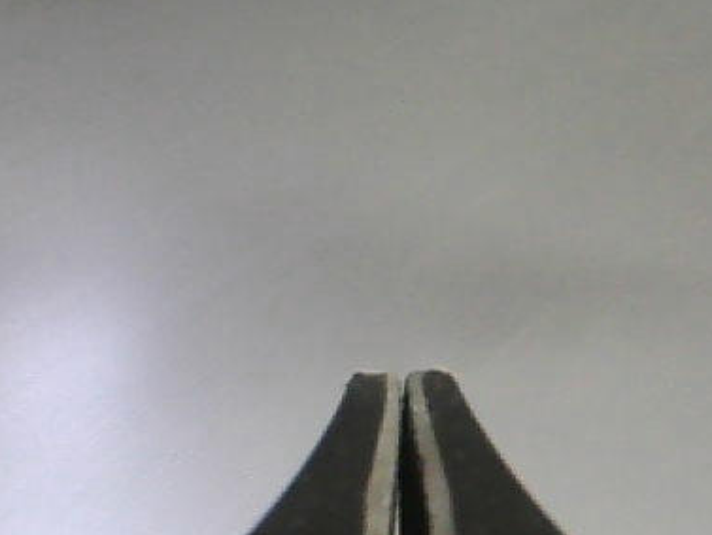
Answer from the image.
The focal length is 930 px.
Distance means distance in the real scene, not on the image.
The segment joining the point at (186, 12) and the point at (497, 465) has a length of 7.7cm.
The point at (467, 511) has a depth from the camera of 8.4cm.
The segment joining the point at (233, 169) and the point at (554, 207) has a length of 5.2cm.
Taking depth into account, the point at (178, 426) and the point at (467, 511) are 13.0cm apart.
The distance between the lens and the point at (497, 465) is 9.1cm.
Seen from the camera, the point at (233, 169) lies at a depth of 15.0cm.
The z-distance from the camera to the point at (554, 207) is 14.8cm.
